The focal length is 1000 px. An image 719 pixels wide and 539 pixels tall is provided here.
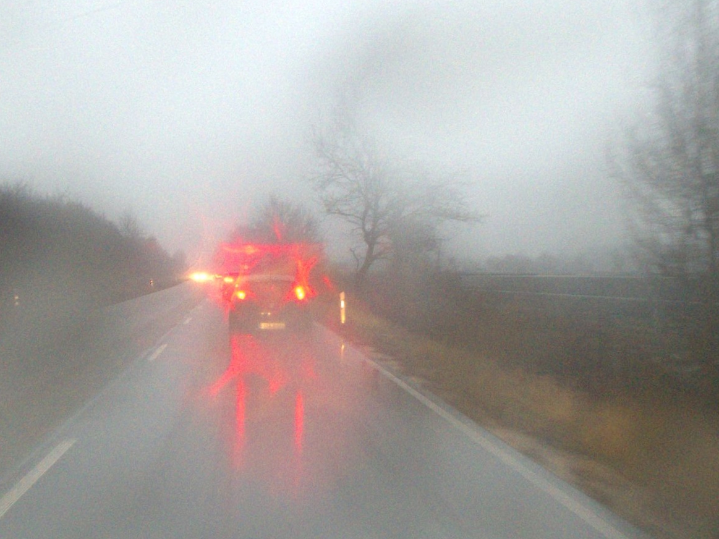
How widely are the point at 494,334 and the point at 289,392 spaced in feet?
23.5

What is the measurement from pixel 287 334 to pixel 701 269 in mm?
7272

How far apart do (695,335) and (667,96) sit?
4.21m

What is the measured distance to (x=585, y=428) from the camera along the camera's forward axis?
32.9 feet

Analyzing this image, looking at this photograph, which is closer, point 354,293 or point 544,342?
point 544,342

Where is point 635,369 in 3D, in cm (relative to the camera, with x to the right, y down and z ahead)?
(548, 189, 2035)

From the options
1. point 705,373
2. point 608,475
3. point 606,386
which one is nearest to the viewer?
point 608,475

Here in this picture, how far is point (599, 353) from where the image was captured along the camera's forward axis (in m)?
20.7

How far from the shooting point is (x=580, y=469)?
825 cm

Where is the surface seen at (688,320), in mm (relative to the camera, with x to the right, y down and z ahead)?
(5183, 770, 16257)

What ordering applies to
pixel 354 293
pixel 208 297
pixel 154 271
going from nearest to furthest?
1. pixel 354 293
2. pixel 208 297
3. pixel 154 271

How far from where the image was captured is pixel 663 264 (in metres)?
16.6

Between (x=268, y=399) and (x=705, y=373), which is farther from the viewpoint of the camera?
(x=268, y=399)

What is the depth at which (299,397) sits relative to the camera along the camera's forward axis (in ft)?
61.1

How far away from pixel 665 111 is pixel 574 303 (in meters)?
6.81

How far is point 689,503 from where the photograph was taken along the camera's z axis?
7.14 metres

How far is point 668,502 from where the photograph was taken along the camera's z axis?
6.99 m

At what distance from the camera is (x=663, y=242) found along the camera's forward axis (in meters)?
16.8

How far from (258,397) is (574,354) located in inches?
275

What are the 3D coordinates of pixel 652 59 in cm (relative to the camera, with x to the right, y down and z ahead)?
(503, -345, 1766)

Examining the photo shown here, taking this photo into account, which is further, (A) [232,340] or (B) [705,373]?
(A) [232,340]

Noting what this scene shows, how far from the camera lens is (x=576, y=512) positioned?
273 inches

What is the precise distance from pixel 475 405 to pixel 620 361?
31.0 ft
